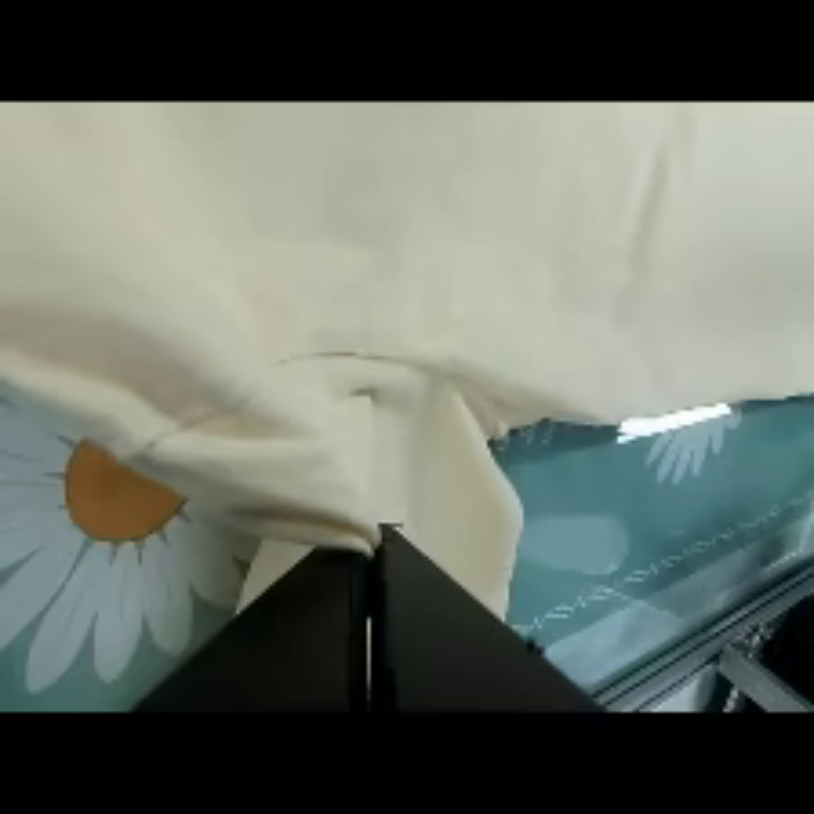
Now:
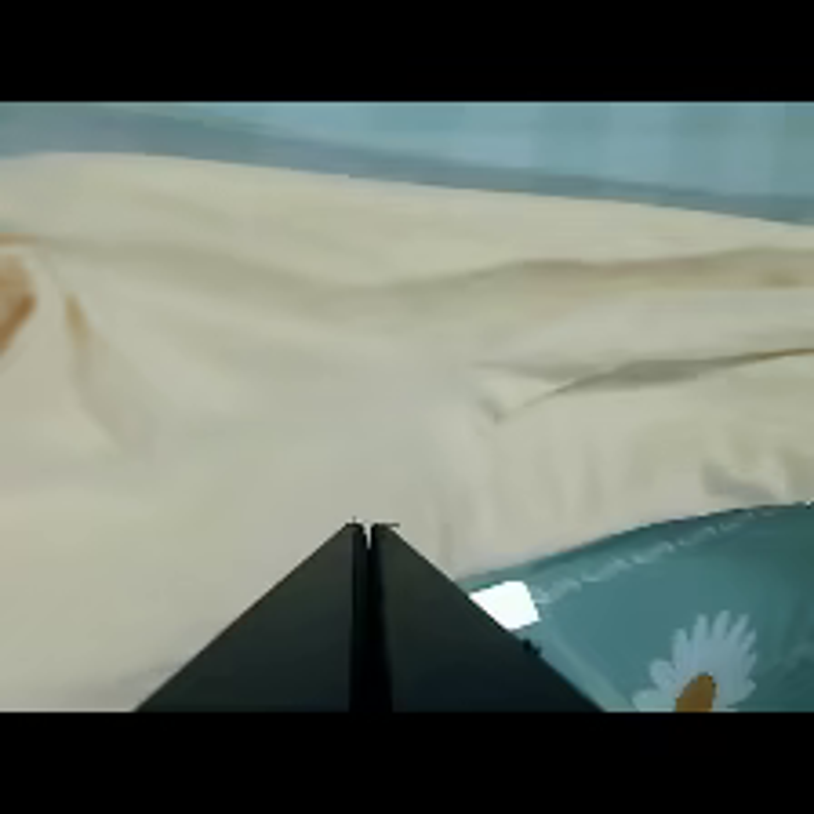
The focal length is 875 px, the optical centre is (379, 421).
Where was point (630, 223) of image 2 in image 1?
out of view
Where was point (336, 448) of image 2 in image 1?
out of view
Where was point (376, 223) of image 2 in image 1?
out of view
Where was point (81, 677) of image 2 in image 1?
out of view
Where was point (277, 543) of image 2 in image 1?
out of view
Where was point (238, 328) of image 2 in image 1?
out of view
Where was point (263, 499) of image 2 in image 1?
out of view
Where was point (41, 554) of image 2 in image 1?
out of view
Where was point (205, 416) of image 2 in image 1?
out of view
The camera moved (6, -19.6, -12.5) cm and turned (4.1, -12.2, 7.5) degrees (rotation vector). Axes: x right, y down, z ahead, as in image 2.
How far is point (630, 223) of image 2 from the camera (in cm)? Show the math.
Same point in image 1: out of view, so can't triangulate
Depth: about 37.5 cm
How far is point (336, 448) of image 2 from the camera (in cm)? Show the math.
Same point in image 1: out of view, so can't triangulate
Depth: about 32.5 cm
